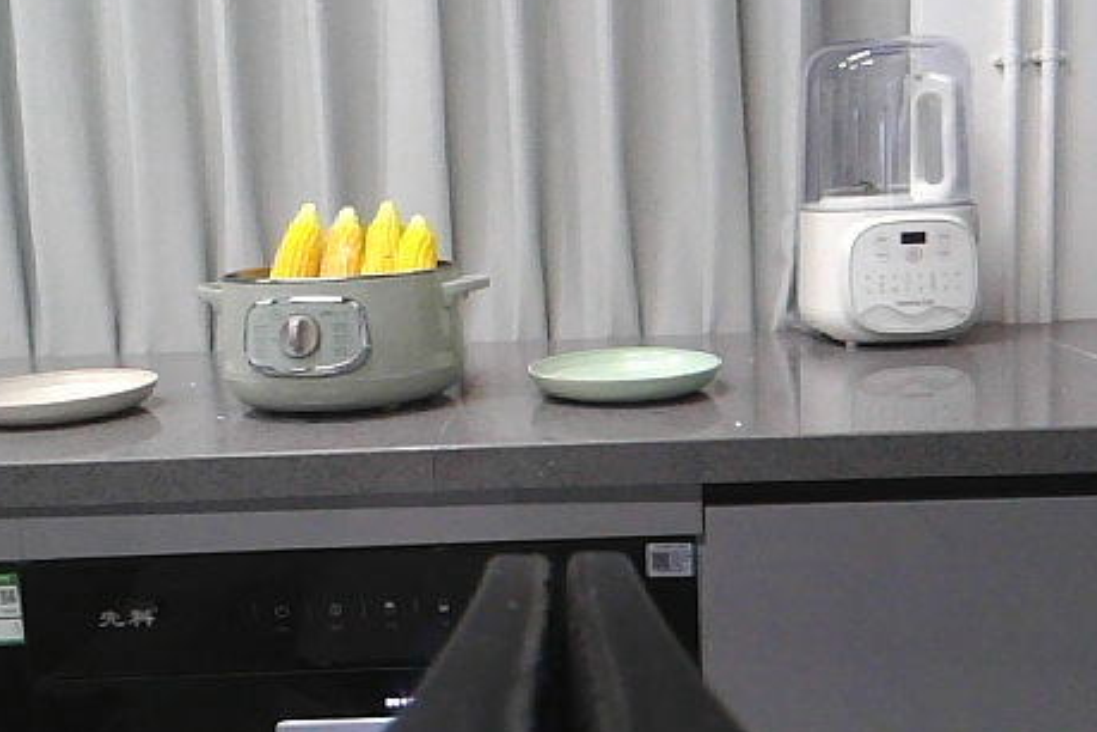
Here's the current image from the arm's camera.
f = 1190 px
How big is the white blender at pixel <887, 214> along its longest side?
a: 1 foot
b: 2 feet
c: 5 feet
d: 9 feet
a
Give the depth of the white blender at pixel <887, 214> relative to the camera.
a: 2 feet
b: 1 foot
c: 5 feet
c
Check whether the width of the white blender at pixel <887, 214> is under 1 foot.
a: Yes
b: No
a
